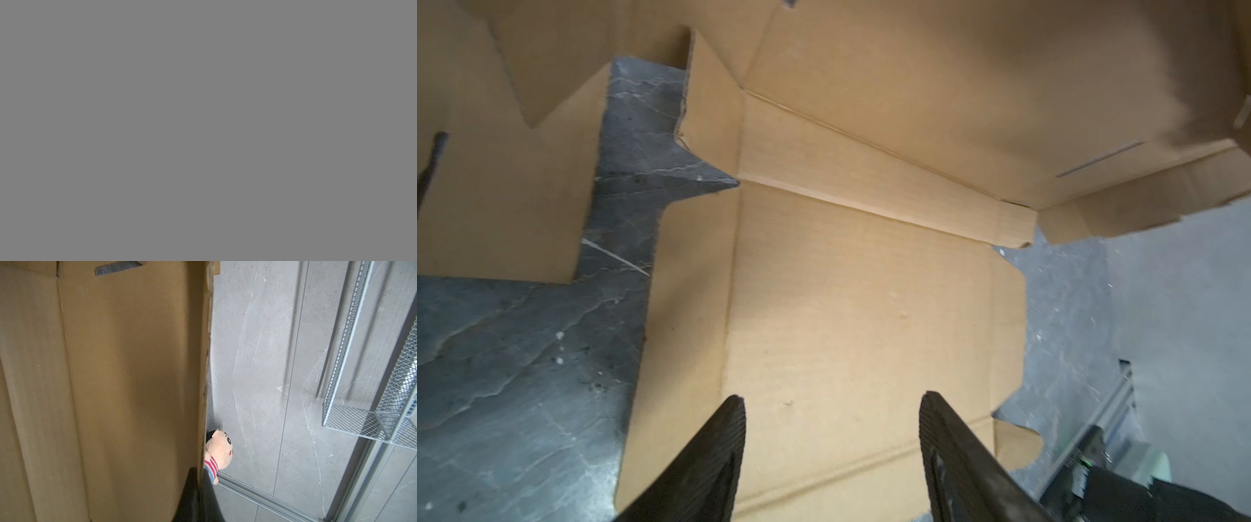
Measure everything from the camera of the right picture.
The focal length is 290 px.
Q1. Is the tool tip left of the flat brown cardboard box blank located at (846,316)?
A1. Yes.

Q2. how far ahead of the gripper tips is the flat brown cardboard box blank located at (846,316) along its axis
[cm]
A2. Approximately 9.7 centimeters.

